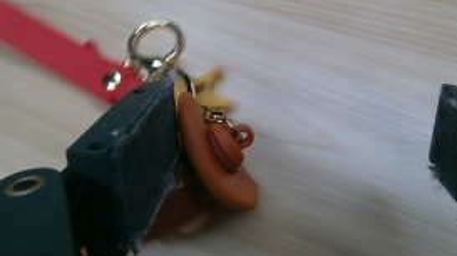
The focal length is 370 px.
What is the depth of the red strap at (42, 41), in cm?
15.4
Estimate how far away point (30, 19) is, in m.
0.161
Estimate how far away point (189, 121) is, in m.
0.099
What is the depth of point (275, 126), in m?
0.136
